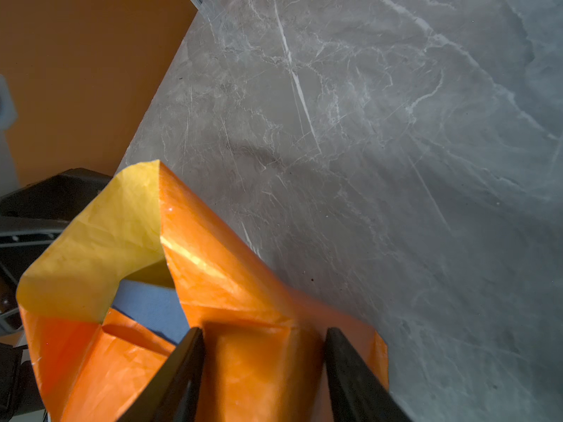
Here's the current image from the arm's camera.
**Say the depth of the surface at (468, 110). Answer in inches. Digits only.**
7.6

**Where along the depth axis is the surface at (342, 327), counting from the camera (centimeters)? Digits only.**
11.8

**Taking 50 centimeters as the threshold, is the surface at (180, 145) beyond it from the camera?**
no

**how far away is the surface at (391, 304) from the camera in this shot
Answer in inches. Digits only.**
7.1

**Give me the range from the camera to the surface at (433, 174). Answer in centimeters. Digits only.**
19.2

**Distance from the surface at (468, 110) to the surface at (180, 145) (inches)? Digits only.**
15.4

